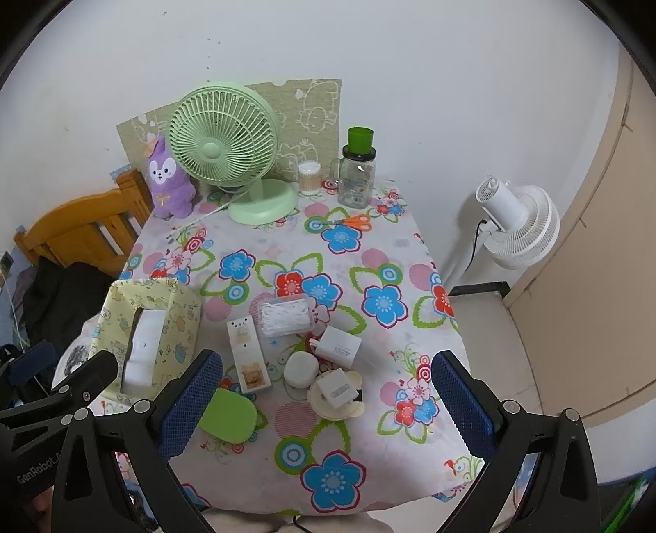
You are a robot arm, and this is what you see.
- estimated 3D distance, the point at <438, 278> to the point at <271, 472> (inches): 17.5
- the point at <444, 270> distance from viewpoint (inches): 41.4
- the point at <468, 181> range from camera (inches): 27.1
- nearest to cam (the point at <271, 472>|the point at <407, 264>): point at <271, 472>
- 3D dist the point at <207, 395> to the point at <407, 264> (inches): 17.7
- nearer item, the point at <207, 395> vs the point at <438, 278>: point at <207, 395>
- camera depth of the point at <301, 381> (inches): 13.2
